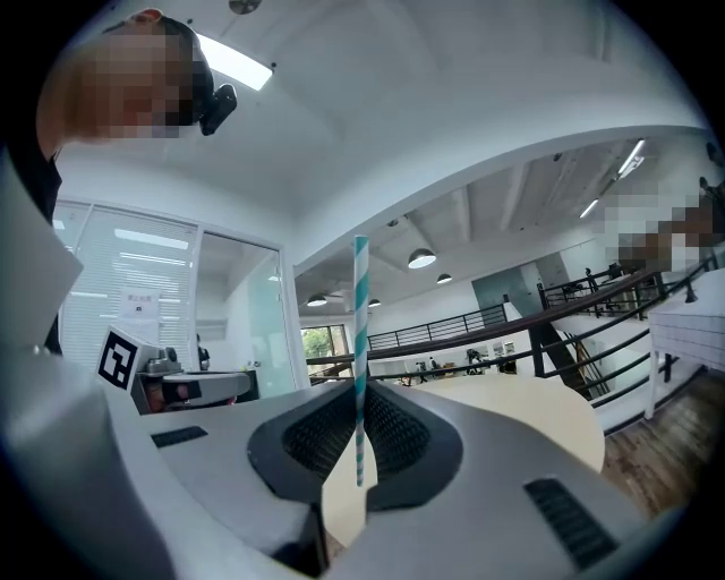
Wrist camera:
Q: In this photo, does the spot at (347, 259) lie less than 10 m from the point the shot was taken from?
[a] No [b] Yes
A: [b]
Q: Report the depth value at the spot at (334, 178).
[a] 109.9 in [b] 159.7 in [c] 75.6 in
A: [c]
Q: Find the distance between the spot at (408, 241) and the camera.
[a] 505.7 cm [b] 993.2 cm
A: [a]
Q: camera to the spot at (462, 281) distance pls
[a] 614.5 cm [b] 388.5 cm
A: [a]
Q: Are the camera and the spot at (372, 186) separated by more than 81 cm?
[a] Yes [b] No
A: [a]
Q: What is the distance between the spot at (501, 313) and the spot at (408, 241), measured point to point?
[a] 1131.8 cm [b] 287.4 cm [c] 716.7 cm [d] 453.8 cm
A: [d]
